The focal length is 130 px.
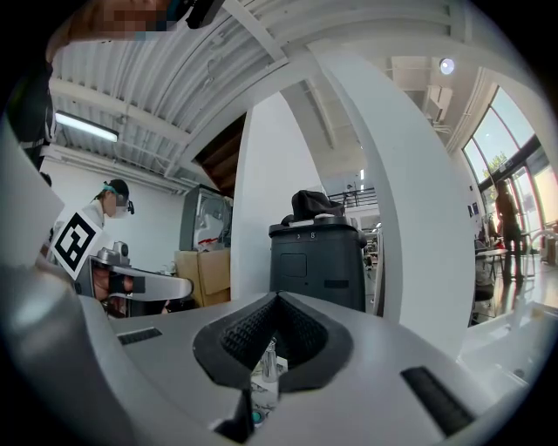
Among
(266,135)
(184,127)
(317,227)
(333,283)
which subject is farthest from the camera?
(184,127)

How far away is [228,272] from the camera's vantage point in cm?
83.6

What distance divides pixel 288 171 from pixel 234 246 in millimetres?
1169

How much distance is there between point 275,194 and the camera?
1.252 metres

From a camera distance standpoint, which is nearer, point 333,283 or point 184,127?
point 333,283

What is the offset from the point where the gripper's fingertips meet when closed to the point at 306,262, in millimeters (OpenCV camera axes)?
(144, 130, 548)

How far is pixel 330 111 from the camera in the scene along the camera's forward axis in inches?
143.92

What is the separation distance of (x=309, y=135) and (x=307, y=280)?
580.4 cm

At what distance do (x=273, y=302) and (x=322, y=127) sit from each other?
6.025 m

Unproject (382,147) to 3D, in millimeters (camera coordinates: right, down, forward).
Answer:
(273, -212, 265)

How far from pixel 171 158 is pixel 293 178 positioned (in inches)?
87.15

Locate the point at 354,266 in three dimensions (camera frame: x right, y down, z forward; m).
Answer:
(0.360, 0.189, 0.571)

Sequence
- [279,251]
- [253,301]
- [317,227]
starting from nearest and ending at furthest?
[253,301]
[317,227]
[279,251]

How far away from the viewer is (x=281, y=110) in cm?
174.7

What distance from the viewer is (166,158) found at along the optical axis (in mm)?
1806

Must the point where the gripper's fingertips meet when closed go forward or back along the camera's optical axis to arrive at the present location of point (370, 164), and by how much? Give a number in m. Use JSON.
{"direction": "forward", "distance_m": 0.295}

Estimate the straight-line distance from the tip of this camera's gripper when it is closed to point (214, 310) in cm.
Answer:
5.2

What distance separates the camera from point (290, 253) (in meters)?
0.710

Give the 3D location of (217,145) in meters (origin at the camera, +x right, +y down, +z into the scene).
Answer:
(-1.001, -1.322, 1.797)

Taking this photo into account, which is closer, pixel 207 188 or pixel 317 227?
pixel 317 227

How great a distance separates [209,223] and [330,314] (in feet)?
5.693

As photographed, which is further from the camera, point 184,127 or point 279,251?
point 184,127

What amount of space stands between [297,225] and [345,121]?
5.715m

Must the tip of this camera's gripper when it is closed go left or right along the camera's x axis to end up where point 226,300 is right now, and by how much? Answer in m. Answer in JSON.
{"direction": "left", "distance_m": 0.363}

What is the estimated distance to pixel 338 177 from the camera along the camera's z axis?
566.0 centimetres

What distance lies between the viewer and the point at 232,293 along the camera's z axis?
2.598ft

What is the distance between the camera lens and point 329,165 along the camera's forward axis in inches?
214.55
